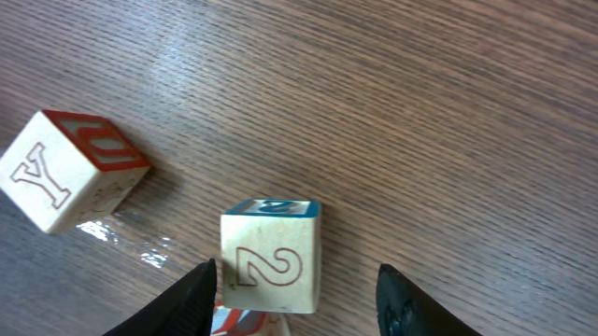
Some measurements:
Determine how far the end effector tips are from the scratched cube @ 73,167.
3.1 inches

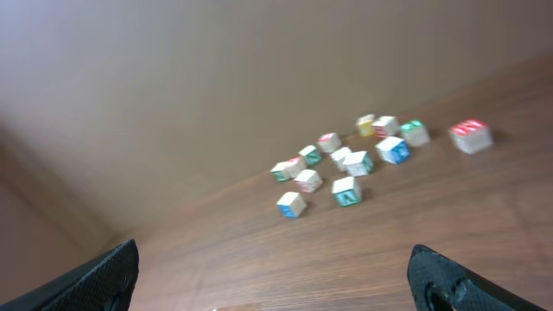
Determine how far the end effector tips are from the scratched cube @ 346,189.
12.8 inches

